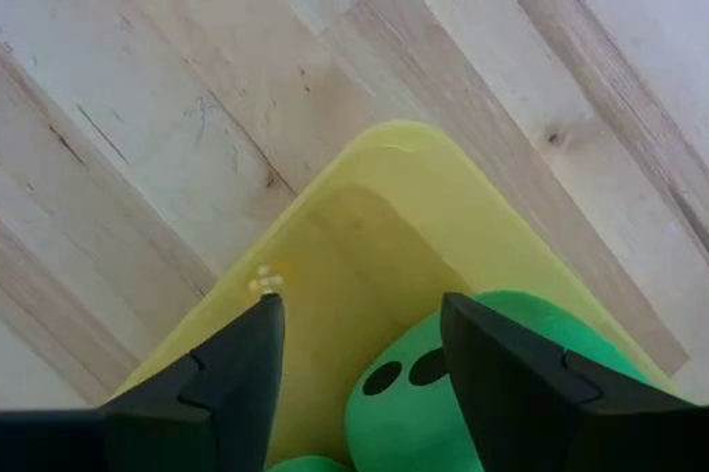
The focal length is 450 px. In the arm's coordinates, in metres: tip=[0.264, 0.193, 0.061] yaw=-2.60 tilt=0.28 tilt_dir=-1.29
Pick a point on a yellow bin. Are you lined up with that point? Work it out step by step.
Yellow bin: pixel (401, 231)
Where the gripper would land: (343, 273)
Error right in the image: about 0.024 m
Error up in the image: about 0.016 m
Image right, in the arm's axes = (cos(yaw), sin(yaw)) = (cos(-2.60), sin(-2.60)) = (-0.857, -0.516)
Image up, in the arm's axes = (-sin(yaw), cos(yaw)) = (0.516, -0.857)
Move = error right * image right + error up * image up = 0.024 * (-0.857, -0.516) + 0.016 * (0.516, -0.857) = (-0.012, -0.026) m
Target = tip + move = (0.264, 0.193) + (-0.012, -0.026) = (0.252, 0.167) m
Length of the move = sqrt((-0.012)^2 + (-0.026)^2) = 0.029 m
Lined up (within 0.02 m)? 0.029 >= 0.02, so no
